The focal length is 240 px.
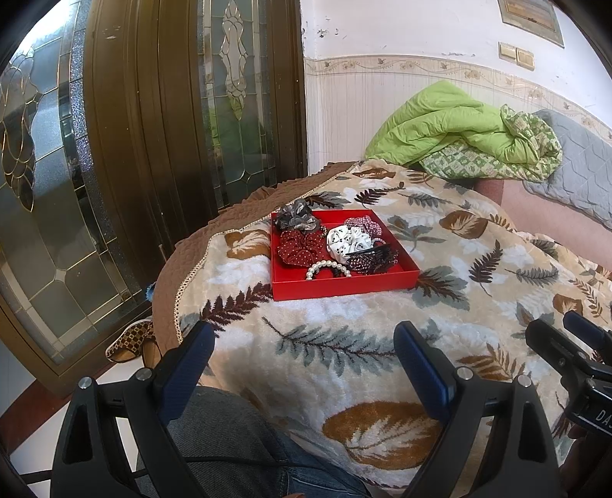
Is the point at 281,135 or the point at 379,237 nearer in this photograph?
the point at 379,237

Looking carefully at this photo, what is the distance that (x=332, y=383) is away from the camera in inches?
9.72

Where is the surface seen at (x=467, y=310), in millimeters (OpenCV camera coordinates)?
(268, 98, 317)

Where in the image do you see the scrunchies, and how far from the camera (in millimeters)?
(299,247), 412 millimeters

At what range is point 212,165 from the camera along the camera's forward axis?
0.840 metres

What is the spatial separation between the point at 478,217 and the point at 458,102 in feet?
1.563

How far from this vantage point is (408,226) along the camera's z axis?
55.7 cm

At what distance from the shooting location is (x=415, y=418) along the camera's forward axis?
0.196m

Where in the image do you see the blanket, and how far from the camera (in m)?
[384, 338], 0.285 m

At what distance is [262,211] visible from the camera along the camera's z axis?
60.2cm

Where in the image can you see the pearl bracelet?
[326,267]

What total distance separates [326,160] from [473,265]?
1.053 metres

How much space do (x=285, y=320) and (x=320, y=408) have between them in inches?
5.21

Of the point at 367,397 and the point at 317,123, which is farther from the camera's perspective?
the point at 317,123

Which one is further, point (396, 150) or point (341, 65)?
point (341, 65)

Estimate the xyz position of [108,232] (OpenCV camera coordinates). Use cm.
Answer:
(-63.9, -6.1, 56.9)

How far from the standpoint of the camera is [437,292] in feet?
1.177

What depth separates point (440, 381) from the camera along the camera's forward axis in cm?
6.4

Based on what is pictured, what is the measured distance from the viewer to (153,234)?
71.1 cm

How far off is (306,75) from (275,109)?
0.287 m

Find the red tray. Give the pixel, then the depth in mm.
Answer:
(342, 286), 346 mm
